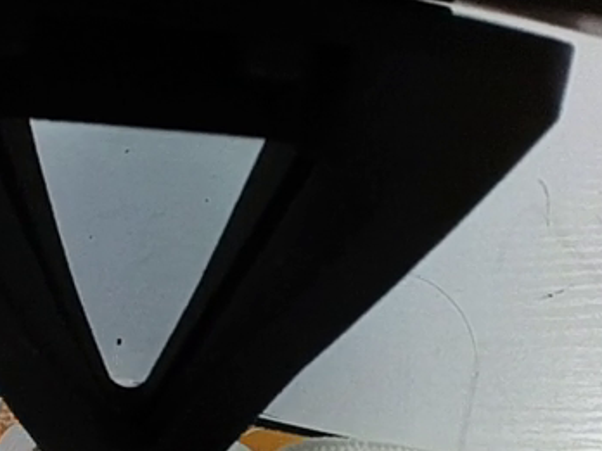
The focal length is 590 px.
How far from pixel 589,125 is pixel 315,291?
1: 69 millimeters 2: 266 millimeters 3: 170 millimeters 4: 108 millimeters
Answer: 3
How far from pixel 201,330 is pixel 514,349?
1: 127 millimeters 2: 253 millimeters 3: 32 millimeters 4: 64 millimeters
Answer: 1
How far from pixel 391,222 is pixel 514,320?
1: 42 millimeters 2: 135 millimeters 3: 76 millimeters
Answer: 2
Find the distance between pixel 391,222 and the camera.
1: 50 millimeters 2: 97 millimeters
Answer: 1
